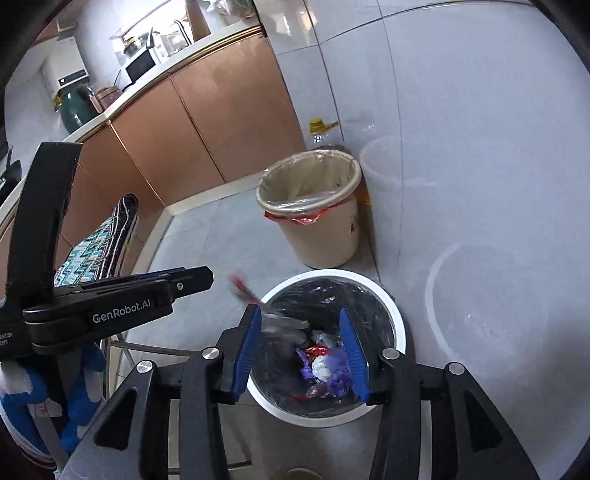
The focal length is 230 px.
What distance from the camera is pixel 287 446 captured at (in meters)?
0.39

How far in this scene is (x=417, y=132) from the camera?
14.7 centimetres

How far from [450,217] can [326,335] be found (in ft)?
1.23

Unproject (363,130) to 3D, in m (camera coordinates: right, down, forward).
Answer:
(0.115, -0.222, 0.366)

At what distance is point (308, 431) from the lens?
0.41m

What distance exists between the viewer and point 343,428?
394mm

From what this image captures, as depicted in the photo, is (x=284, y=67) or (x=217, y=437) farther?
(x=284, y=67)

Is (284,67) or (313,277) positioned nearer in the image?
(313,277)

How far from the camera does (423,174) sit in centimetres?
16.5

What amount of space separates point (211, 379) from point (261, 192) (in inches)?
21.45

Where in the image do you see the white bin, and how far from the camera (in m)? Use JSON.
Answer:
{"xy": [400, 325], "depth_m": 0.275}

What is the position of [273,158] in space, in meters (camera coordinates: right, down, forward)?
(-0.126, -0.435, 0.996)

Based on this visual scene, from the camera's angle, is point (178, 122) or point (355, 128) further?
point (178, 122)

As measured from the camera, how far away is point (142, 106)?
2.290ft

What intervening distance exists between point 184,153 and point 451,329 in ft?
3.85

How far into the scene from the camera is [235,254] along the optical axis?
853 mm

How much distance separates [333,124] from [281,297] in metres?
0.53

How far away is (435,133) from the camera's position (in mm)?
120
